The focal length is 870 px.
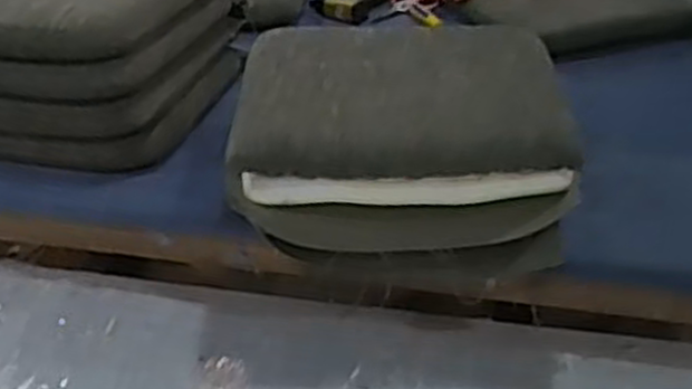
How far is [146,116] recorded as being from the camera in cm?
130.9

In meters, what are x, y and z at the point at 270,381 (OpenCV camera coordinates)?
(-0.100, 0.248, 1.161)

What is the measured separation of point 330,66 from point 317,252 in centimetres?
27.0

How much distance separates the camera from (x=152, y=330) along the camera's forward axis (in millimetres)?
1241

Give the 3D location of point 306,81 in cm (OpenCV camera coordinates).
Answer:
(-5.3, -15.2, 117.1)

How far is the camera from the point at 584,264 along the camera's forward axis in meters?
1.22

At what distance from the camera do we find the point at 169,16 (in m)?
1.31

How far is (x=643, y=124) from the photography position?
1399 millimetres

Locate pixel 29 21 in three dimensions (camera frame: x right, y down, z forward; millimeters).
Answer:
(-447, -244, 1242)

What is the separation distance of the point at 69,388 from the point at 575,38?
3.314 feet

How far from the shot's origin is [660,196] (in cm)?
117.4

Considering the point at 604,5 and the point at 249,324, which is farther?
the point at 604,5

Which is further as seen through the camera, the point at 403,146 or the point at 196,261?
the point at 196,261

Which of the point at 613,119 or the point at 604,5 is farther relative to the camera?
the point at 604,5

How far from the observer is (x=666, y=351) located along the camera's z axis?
116.8 cm

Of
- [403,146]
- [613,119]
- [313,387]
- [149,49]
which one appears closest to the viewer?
[403,146]

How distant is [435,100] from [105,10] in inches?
20.02

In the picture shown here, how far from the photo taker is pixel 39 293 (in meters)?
1.31

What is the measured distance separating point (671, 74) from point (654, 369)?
60.2 cm

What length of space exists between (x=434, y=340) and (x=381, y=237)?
0.691 feet

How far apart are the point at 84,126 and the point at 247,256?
1.010 ft

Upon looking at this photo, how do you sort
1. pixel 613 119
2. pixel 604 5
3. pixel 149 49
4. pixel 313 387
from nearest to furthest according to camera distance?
pixel 313 387 < pixel 149 49 < pixel 613 119 < pixel 604 5

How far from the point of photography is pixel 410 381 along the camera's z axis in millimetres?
1136
